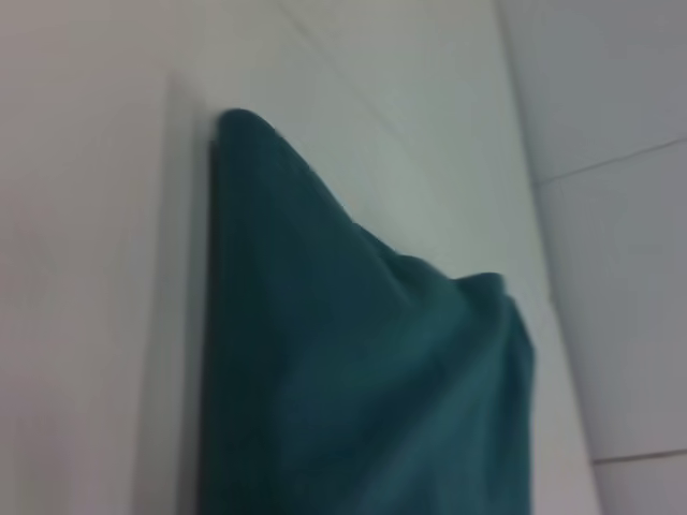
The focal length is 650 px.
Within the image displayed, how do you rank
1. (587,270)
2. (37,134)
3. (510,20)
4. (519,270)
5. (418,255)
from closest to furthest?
(37,134) < (418,255) < (519,270) < (587,270) < (510,20)

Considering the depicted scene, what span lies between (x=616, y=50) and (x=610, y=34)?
0.097ft

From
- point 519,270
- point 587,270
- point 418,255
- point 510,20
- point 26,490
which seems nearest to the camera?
point 26,490

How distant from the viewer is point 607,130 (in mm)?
912

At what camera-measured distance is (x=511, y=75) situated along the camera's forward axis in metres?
1.008

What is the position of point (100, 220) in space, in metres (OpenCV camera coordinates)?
(-0.078, -0.014, 0.216)

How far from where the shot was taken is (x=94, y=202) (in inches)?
8.53

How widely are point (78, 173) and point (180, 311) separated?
0.059 meters

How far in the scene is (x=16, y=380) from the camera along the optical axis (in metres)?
0.177

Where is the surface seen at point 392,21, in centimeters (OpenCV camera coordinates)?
(4.7, -20.2, 55.3)

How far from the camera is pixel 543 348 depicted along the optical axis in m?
0.731

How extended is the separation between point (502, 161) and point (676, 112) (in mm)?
265

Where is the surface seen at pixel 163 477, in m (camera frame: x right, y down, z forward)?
(-0.056, 0.069, 0.212)

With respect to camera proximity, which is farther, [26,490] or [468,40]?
[468,40]

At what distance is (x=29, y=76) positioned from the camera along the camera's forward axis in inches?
8.14

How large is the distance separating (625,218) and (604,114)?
0.159 meters

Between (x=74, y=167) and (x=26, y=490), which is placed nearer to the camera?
(x=26, y=490)

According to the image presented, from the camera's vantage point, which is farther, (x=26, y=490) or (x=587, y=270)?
(x=587, y=270)

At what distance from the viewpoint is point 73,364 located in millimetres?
193

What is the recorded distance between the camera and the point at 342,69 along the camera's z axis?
1.422 ft

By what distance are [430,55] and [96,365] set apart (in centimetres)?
51.8

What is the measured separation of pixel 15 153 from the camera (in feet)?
0.638

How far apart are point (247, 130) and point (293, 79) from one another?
0.337 ft
